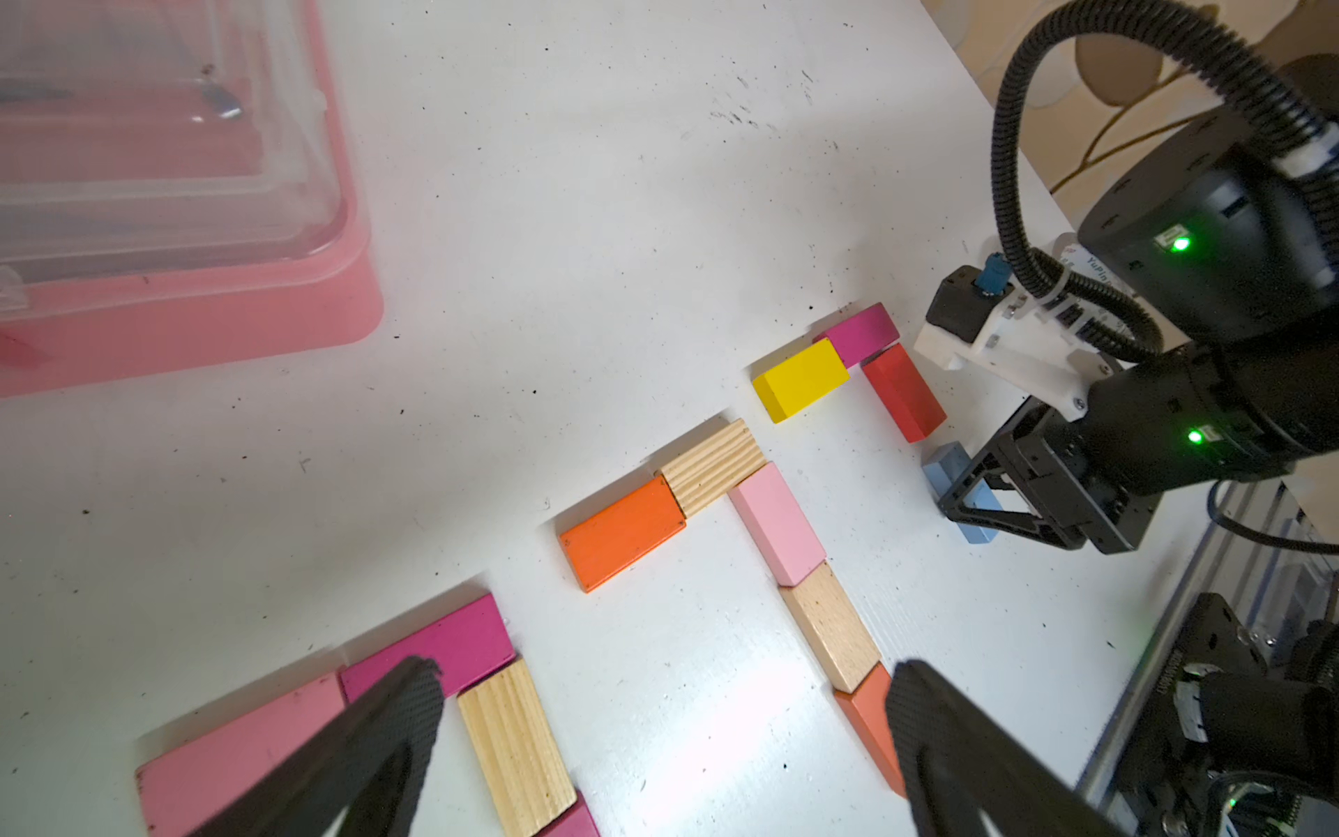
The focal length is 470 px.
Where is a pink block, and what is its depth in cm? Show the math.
Pixel: (764, 501)
Edges: (754, 539), (802, 512)
Size in the image = √((802 − 754)² + (539 − 512)²) = 55 px
Physical size ≈ 3.1 cm
Distance from the camera = focal length × physical size / size in the image = 470 × 3.1 / 55 = 26.5 cm
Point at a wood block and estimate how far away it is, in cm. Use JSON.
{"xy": [527, 780], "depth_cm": 19.2}
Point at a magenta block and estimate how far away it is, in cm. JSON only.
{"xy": [467, 643], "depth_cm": 19.8}
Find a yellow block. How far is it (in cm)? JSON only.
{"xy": [802, 379], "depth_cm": 29.3}
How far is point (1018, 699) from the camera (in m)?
0.298
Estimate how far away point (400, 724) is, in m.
0.081
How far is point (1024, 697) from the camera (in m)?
0.300
